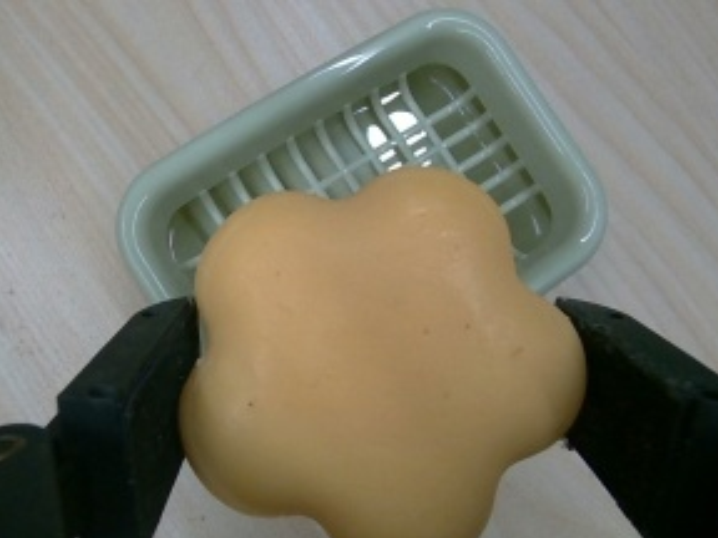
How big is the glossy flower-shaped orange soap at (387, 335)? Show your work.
Actual size ≈ 5.7 cm
Endpoints: (245, 509), (495, 205)
Size in pixels = √((495 − 245)² + (509 − 205)²) = 394 px
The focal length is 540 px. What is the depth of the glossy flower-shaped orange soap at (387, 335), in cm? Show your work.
Depth = focal length × actual size ÷ size in pixels = 540 × 5.7 ÷ 394 = 7.8 cm
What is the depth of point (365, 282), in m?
0.077
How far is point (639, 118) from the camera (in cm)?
19.1
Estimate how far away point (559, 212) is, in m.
0.160
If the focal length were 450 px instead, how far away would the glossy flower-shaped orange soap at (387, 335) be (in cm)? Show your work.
Depth = focal length × actual size ÷ size in pixels = 450 × 5.7 ÷ 394 = 6.5 cm
